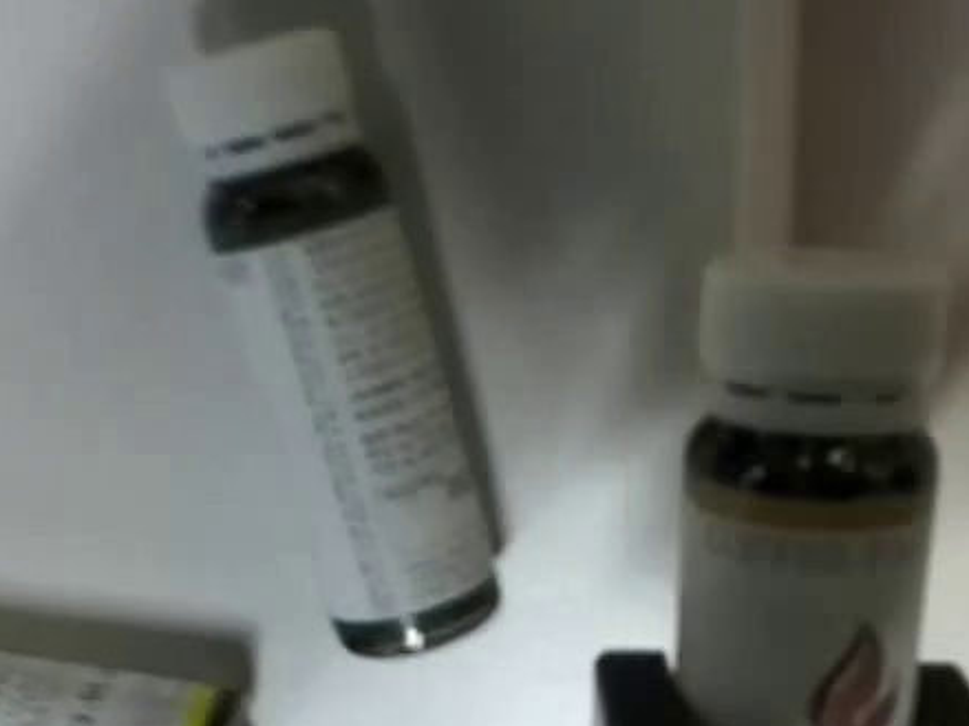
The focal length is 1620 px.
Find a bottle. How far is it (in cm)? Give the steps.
Pixel: (808, 592)
Edges: (675, 633), (917, 655)
Size in the image = sqrt((917 - 675)**2 + (655 - 633)**2) = 243 px
Real size ~ 2.3 cm
Distance = focal length * real size / size in the image = 1620 * 2.3 / 243 = 15.3 cm
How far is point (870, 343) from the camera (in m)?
0.152
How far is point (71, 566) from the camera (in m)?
0.237
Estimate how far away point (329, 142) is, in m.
0.196
